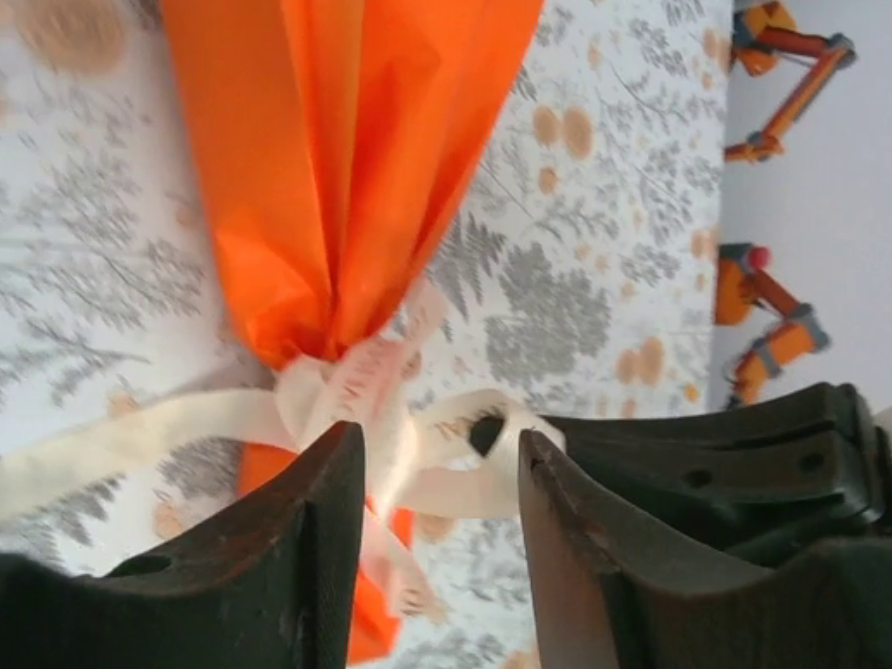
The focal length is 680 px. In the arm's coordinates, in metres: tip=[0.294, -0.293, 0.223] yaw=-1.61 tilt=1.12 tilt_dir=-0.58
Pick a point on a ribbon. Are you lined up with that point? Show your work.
Ribbon: pixel (412, 448)
Going straight down, the gripper lands at: (100, 402)
Error right in the image ≈ 0.076 m
Error up in the image ≈ -0.016 m
Image right, in the arm's axes = (cos(yaw), sin(yaw)) = (cos(-1.61), sin(-1.61)) = (-0.039, -0.999)
Image up, in the arm's axes = (-sin(yaw), cos(yaw)) = (0.999, -0.039)
Move = error right × image right + error up × image up = 0.076 × (-0.039, -0.999) + (-0.016) × (0.999, -0.039) = (-0.019, -0.075) m
Goal = tip + move = (0.294, -0.293) + (-0.019, -0.075) = (0.275, -0.368) m
Distance to move = √((-0.019)² + (-0.075)²) = 0.077 m
Lined up (within 0.02 m)? 0.077 ≥ 0.02, so no
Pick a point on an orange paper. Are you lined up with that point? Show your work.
Orange paper: pixel (346, 66)
Going straight down, the gripper lands at: (100, 402)
Error right in the image ≈ 0.051 m
Error up in the image ≈ 0.130 m
Image right, in the arm's axes = (cos(yaw), sin(yaw)) = (cos(-1.61), sin(-1.61)) = (-0.039, -0.999)
Image up, in the arm's axes = (-sin(yaw), cos(yaw)) = (0.999, -0.039)
Move = error right × image right + error up × image up = 0.051 × (-0.039, -0.999) + 0.130 × (0.999, -0.039) = (0.128, -0.056) m
Goal = tip + move = (0.294, -0.293) + (0.128, -0.056) = (0.422, -0.349) m
Distance to move = √(0.128² + (-0.056)²) = 0.140 m
Lined up (within 0.02 m)? 0.140 ≥ 0.02, so no
